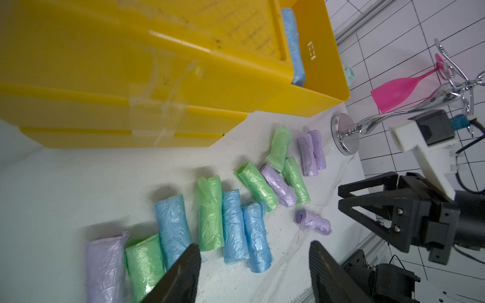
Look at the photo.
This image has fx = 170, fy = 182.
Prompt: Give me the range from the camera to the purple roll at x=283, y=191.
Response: 37.1 cm

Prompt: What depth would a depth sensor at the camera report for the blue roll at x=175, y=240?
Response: 23.6 cm

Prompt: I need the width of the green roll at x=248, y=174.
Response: 3.6 cm

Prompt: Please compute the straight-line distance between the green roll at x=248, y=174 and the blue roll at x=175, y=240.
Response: 15.6 cm

